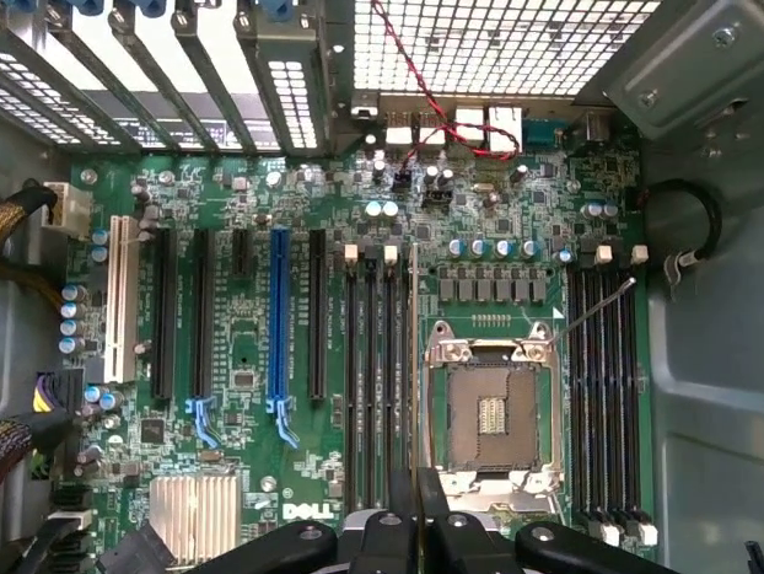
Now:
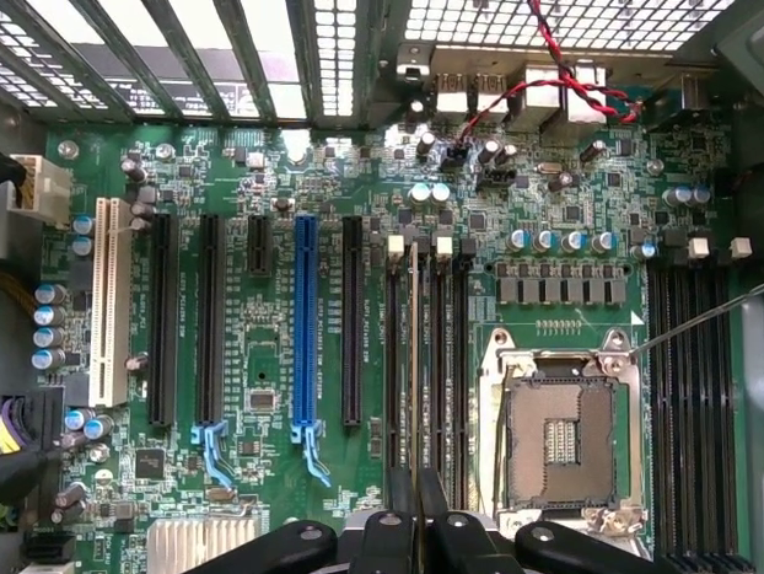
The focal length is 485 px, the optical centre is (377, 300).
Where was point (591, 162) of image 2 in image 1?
[519, 183]
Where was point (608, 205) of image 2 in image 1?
[534, 218]
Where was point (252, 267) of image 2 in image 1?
[235, 271]
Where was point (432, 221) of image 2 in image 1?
[385, 233]
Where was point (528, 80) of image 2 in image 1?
[458, 119]
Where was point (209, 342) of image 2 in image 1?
[200, 332]
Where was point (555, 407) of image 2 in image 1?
[488, 387]
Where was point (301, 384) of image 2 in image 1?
[275, 366]
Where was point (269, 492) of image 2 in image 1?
[249, 455]
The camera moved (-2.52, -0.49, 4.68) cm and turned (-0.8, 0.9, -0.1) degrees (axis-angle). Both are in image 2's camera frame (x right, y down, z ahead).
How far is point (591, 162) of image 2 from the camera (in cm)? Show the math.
Same point in image 1: (519, 183)
Lens distortion: small
Corrected for the turn = (519, 183) rotated by (0.8, -0.9, 0.1) degrees = (511, 177)
Shift in x = 511 - 591 = -80 px
Pixels from centre = 511 - 377 = 134 px
Depth = (focal length · move right - pixels from centre · move ahead) / shift = (485 · (-2.52) - 134 · 4.68) / (-80) = (-1222.2 - 627.12) / (-80) = -1849.32 / (-80) = 23.1 cm
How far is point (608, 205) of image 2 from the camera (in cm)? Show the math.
Same point in image 1: (534, 218)
Lens distortion: small
Corrected for the turn = (534, 218) rotated by (0.8, -0.9, 0.1) degrees = (526, 212)
Shift in x = 526 - 608 = -82 px
Pixels from centre = 526 - 377 = 149 px
Depth = (focal length · move right - pixels from centre · move ahead) / shift = (485 · (-2.52) - 149 · 4.68) / (-82) = (-1222.2 - 697.32) / (-82) = -1919.52 / (-82) = 23.4 cm
